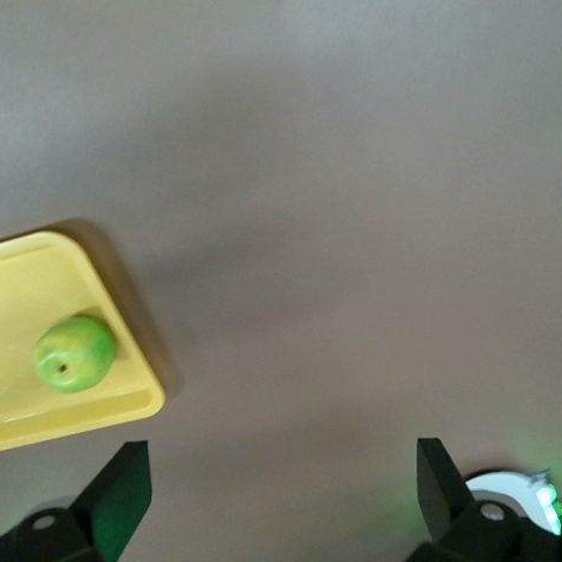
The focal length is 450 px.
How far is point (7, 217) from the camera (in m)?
0.479
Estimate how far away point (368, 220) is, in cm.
49.0
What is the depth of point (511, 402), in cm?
62.4
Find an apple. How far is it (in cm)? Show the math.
Location: (75, 354)
Opposite edges: (50, 329), (101, 380)
Size in the image = sqrt((101 - 50)^2 + (380 - 329)^2) = 72 px
Physical size: about 7.9 cm
Distance from the camera = focal length * physical size / size in the image = 450 * 7.9 / 72 = 49.4 cm
